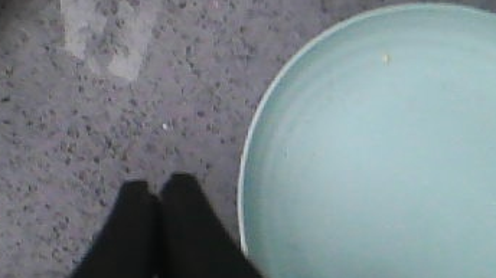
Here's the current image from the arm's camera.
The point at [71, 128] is 0.0 inches above the work surface.
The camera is 12.3 inches above the work surface.
